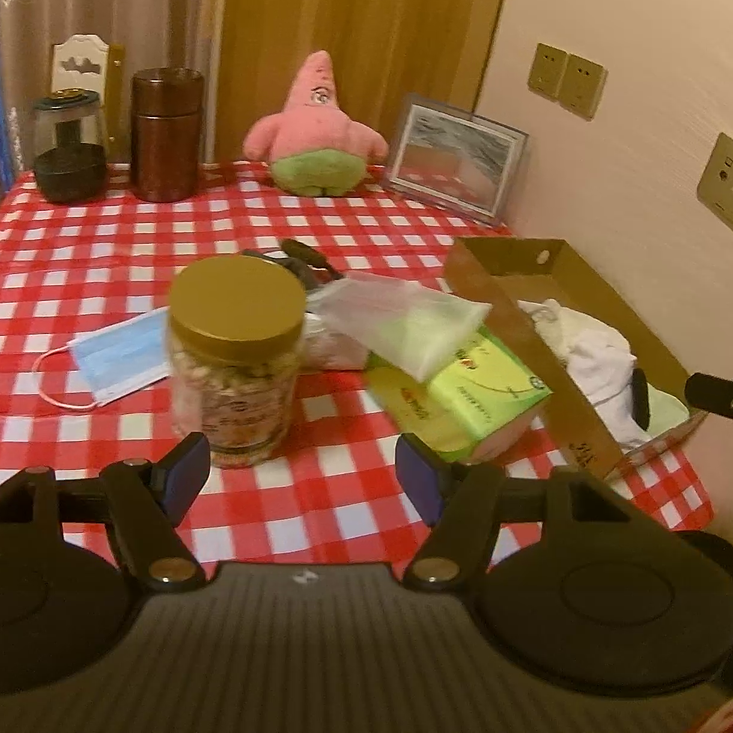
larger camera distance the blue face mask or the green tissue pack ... blue face mask
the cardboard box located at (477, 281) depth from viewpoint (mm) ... 488
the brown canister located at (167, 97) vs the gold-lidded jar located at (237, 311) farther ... brown canister
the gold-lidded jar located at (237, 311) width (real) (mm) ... 86
